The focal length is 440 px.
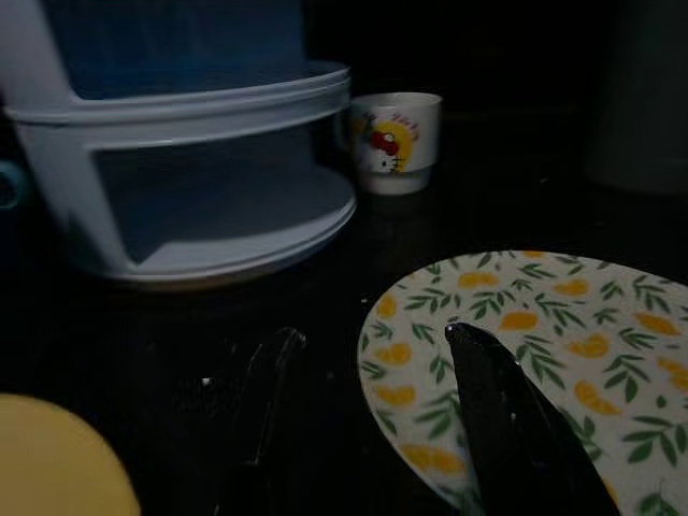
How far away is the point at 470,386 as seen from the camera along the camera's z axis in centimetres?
9.4

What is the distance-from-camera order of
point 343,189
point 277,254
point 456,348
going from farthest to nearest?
point 343,189 > point 277,254 > point 456,348

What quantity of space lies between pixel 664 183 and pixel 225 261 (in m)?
0.378

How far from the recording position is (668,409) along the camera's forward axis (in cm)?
18.8

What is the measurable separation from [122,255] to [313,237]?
4.92 inches

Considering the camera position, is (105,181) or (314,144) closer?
(105,181)

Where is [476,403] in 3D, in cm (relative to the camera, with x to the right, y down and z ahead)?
(2.6, 2.9, 9.0)

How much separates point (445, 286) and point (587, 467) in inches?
8.14

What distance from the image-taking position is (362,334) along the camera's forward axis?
231 millimetres

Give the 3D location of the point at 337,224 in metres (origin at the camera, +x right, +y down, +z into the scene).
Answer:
(-0.009, -0.027, 0.334)

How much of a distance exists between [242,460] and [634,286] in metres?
0.269

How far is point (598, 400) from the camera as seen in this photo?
19.4 cm

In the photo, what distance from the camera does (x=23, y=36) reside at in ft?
0.701

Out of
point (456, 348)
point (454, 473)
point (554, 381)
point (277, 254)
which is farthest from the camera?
point (277, 254)

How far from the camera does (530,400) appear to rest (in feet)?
0.256

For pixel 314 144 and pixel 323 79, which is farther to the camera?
pixel 314 144

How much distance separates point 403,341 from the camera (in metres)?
0.230

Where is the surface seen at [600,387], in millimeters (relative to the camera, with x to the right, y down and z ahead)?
(114, 58, 200)

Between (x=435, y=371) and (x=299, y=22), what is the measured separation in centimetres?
32.6

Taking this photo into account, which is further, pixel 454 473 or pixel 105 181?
pixel 105 181

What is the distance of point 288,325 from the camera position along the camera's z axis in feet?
0.832

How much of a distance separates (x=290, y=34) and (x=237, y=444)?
0.393m

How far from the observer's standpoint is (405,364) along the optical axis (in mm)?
215
